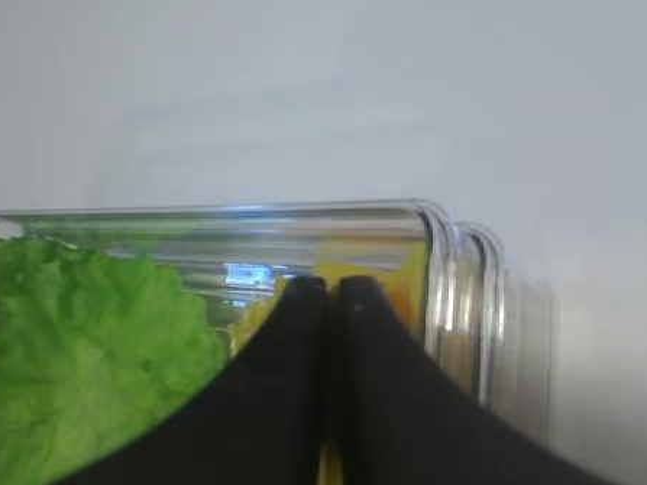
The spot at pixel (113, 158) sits 13 in from the camera.
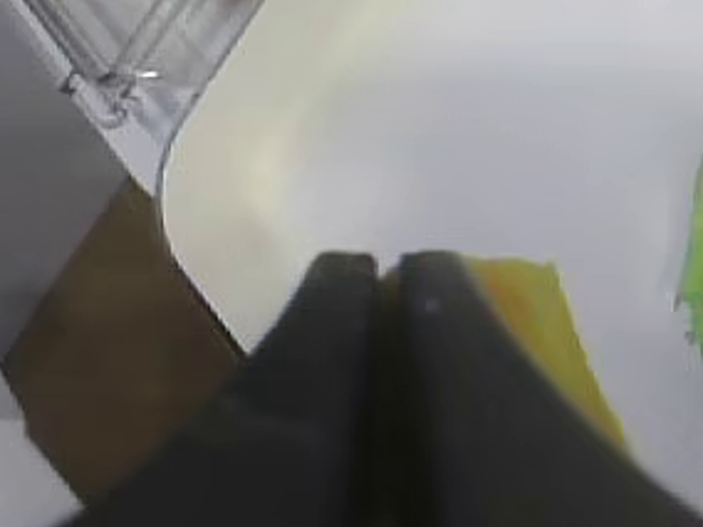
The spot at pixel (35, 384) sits 67 in from the camera.
